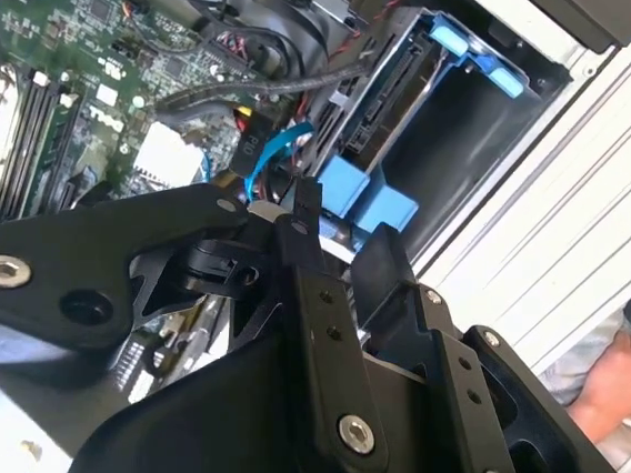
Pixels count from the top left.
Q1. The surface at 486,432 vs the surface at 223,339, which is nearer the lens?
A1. The surface at 486,432.

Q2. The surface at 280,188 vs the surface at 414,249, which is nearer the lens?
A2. The surface at 414,249.

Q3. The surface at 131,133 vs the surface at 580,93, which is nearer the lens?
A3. The surface at 580,93.

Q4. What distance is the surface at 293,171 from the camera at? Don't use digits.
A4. Twenty-nine centimetres.

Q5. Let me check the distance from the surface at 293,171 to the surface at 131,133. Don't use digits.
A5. Fourteen centimetres.

